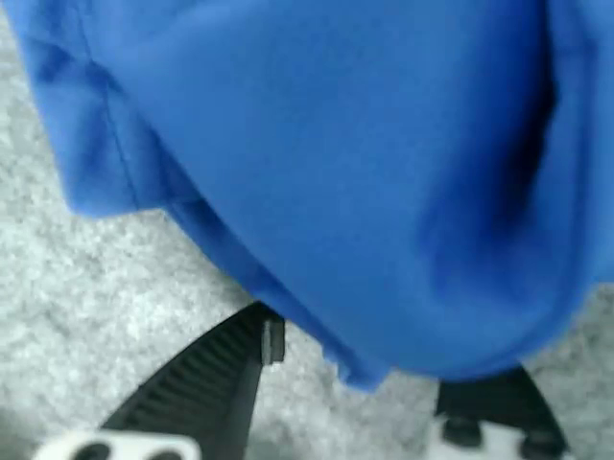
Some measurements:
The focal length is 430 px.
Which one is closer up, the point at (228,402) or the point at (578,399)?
point at (228,402)
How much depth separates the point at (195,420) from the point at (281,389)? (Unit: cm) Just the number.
5
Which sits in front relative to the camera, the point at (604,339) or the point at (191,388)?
point at (191,388)
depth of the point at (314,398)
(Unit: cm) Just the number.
13
